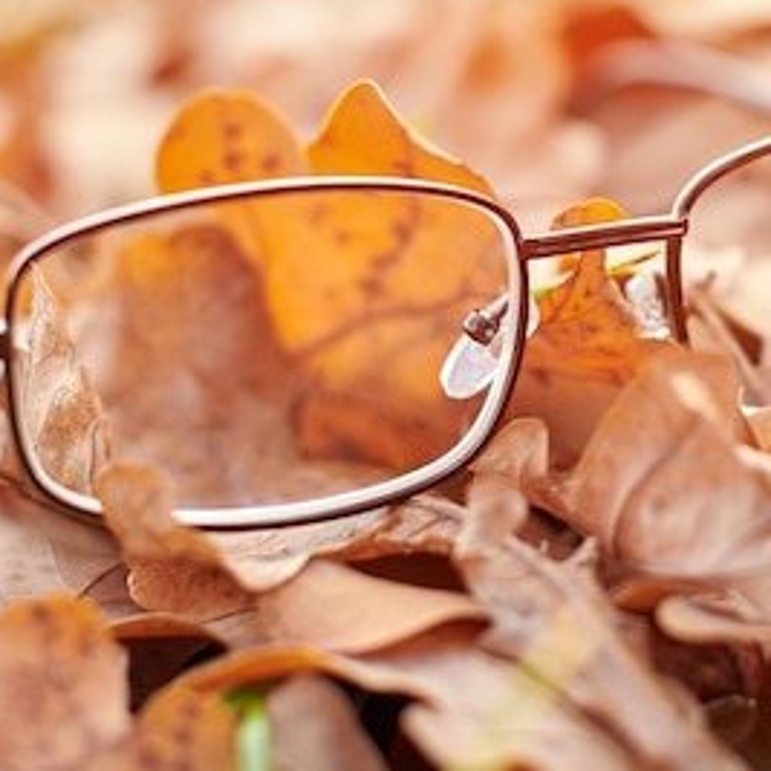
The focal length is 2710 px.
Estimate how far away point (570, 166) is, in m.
0.379
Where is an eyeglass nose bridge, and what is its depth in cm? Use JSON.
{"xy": [625, 238], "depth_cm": 29.4}
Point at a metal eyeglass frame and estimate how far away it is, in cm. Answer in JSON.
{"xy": [524, 244], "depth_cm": 29.0}
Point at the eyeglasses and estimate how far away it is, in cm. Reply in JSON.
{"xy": [446, 313], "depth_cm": 31.0}
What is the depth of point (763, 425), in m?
0.274
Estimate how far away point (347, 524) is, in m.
0.284
